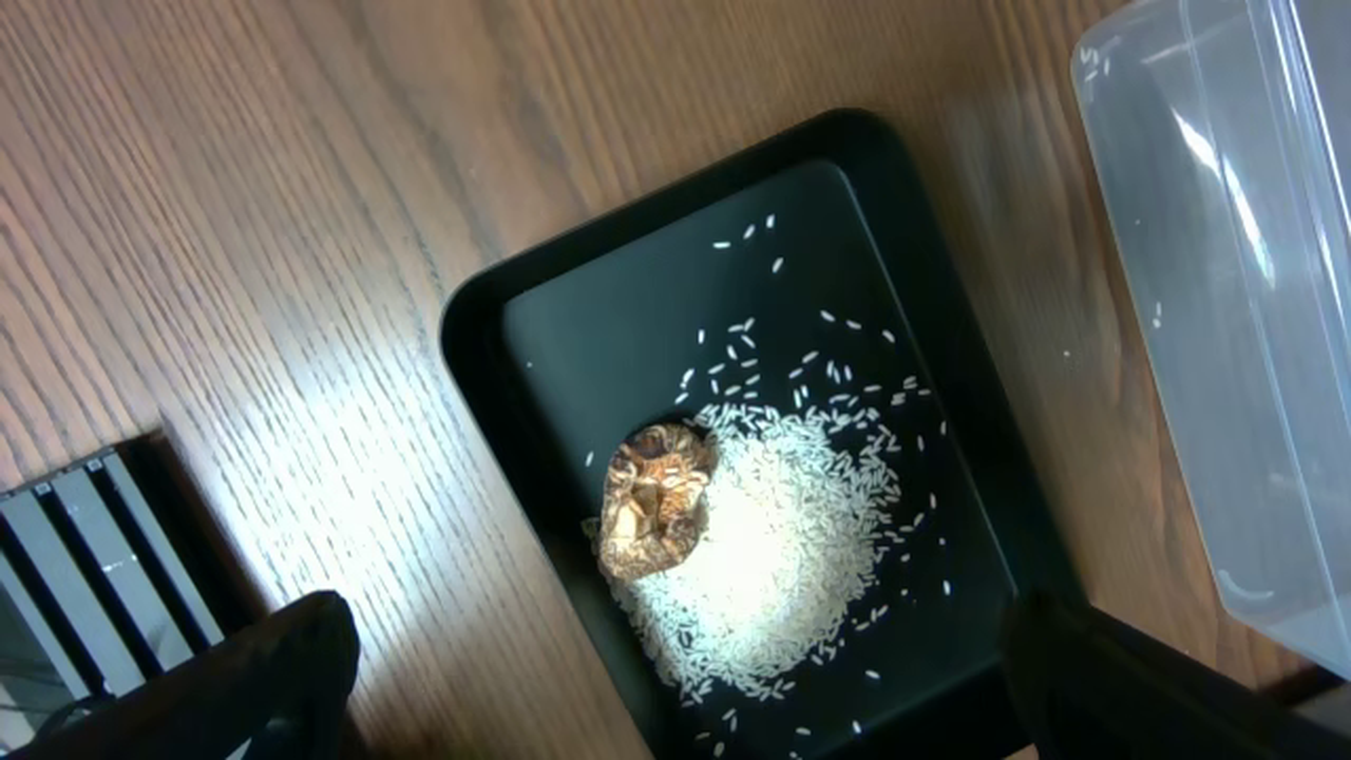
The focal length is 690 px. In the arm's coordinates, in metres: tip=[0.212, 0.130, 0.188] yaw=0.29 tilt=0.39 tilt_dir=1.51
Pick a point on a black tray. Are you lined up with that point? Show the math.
Black tray: at (571, 347)
Where the gripper would land: (612, 418)
Error right in the image ≈ -0.017 m
Error up in the image ≈ 0.030 m
Image right, in the arm's axes = (cos(yaw), sin(yaw)) = (cos(0.29), sin(0.29)) = (0.958, 0.286)
Image up, in the arm's axes = (-sin(yaw), cos(yaw)) = (-0.286, 0.958)
Move = error right × image right + error up × image up = -0.017 × (0.958, 0.286) + 0.030 × (-0.286, 0.958) = (-0.025, 0.024) m
New position = tip + move = (0.212, 0.130) + (-0.025, 0.024) = (0.187, 0.154) m
Distance to move = √((-0.025)² + 0.024²) = 0.035 m
Lined up (within 0.02 m)? 0.035 ≥ 0.02, so no
